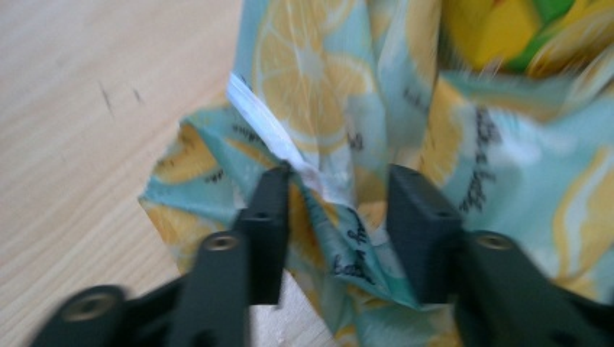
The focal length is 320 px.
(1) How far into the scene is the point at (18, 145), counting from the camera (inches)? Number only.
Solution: 8.8
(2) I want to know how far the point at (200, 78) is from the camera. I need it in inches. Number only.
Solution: 7.9
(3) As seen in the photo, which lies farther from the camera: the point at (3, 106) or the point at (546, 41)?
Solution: point at (3, 106)
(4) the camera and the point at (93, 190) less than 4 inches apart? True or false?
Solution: false
